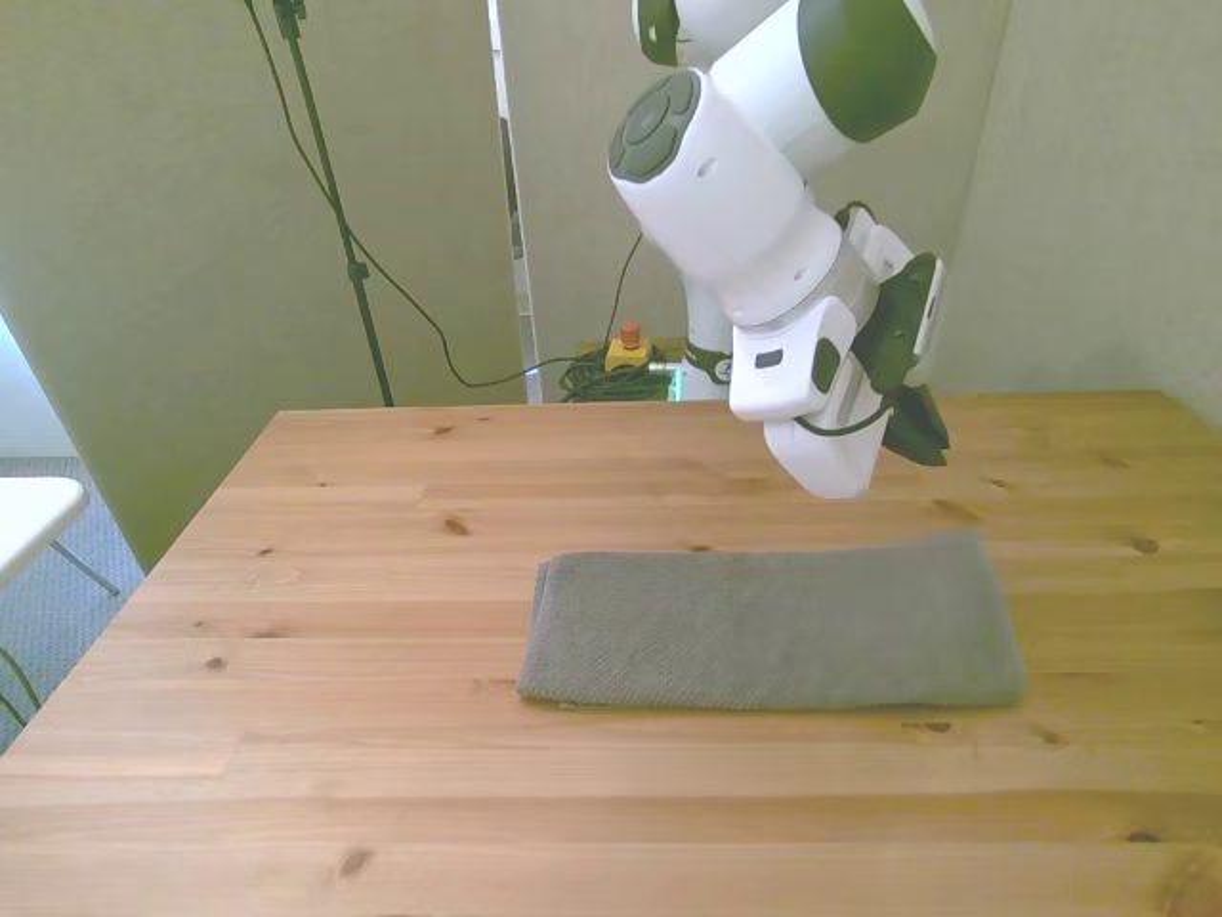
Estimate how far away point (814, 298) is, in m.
0.447
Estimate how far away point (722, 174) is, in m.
0.399
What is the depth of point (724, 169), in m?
0.399
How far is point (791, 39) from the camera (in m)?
0.432
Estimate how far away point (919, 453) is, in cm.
57.9
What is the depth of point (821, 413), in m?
0.458
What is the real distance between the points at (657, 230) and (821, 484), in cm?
19.4
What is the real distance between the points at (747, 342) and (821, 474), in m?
0.097
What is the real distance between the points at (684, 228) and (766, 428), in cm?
14.2
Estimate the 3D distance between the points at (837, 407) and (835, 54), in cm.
20.3
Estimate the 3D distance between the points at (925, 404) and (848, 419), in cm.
11.1
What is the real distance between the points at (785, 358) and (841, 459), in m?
0.073
